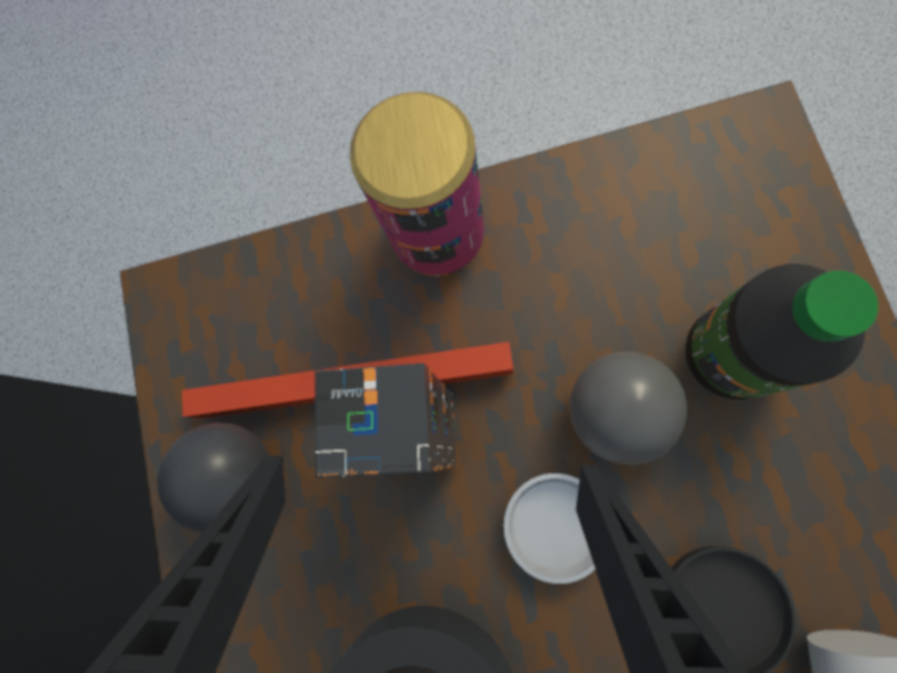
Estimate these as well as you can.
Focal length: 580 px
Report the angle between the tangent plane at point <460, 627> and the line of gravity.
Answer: Around 0°.
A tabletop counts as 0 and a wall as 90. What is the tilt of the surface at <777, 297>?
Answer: Around 54°.
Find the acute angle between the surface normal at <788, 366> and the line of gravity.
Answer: Around 54°.
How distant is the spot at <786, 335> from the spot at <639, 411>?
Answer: Around 8.0 cm.
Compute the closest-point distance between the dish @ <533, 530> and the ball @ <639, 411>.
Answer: Around 2.0 cm.
